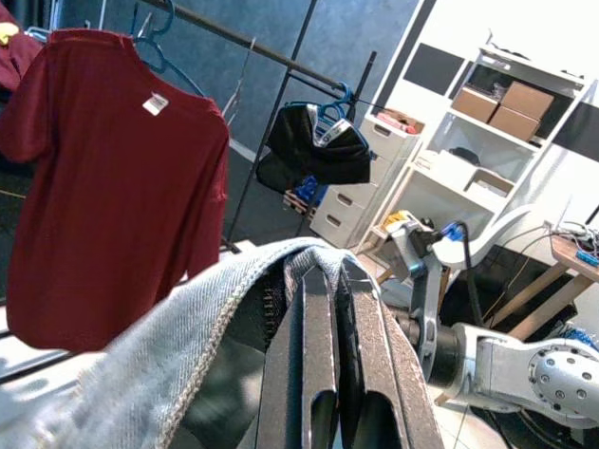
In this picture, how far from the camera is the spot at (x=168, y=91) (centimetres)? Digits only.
61.9

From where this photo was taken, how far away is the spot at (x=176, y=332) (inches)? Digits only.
4.0

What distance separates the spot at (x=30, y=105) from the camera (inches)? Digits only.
23.0

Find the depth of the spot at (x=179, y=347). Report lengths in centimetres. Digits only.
9.6

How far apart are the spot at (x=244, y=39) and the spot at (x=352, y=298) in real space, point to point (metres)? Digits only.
0.732

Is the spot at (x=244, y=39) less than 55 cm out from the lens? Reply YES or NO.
NO.

